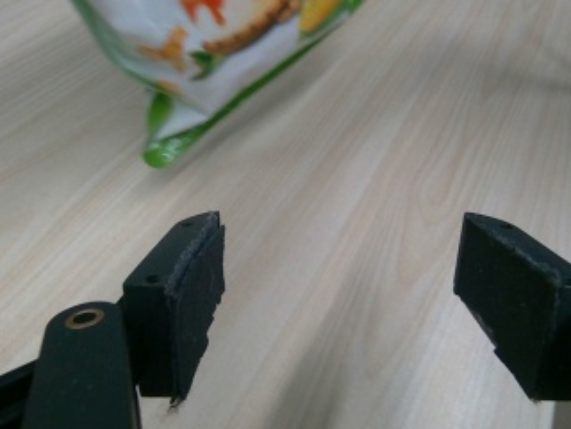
closer one (the surface at (x=318, y=172), the surface at (x=147, y=277)) - the surface at (x=147, y=277)
nearer item, the surface at (x=345, y=363) vs the surface at (x=109, y=93) - the surface at (x=345, y=363)
camera-to-surface at (x=295, y=397) distance - 14.5 cm
spatial distance the surface at (x=318, y=172) to the surface at (x=345, y=363) - 9.9 cm
direct distance the surface at (x=18, y=29)–the surface at (x=147, y=277) - 29.4 cm
depth to the surface at (x=22, y=163) - 20.8 cm
